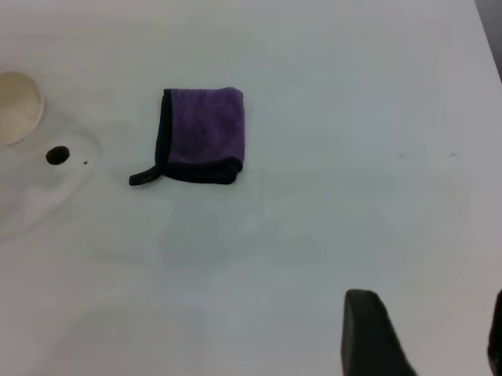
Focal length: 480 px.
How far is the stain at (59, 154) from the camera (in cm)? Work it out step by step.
Real size ≈ 2.8 cm
Opposite edges: (47, 161), (68, 150)
Size in the image = √((68 − 47)² + (161 − 150)²) = 24 px
Distance from the camera = focal length × real size ÷ size in the image = 480 × 2.8 ÷ 24 = 56.0 cm
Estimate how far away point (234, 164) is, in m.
0.546
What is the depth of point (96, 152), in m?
0.574
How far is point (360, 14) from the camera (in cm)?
69.6
